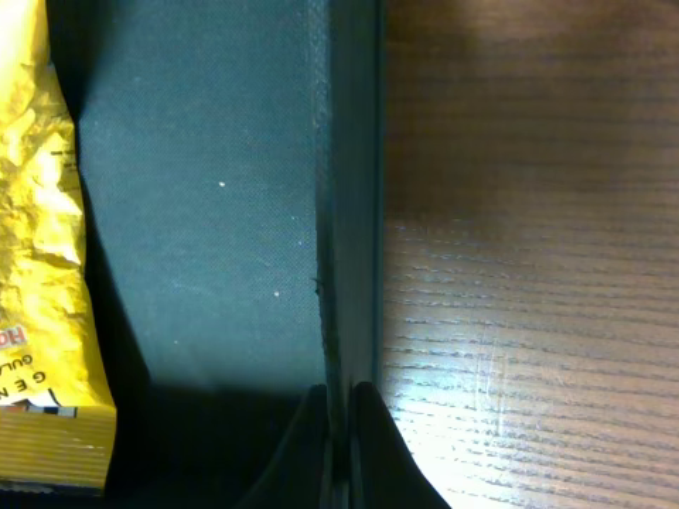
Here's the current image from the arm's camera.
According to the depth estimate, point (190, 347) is 0.153 m from the camera.
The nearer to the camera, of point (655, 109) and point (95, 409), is point (655, 109).
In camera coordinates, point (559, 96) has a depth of 0.127 m.
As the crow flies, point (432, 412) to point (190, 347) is 0.082 m.
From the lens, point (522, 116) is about 0.130 m away.
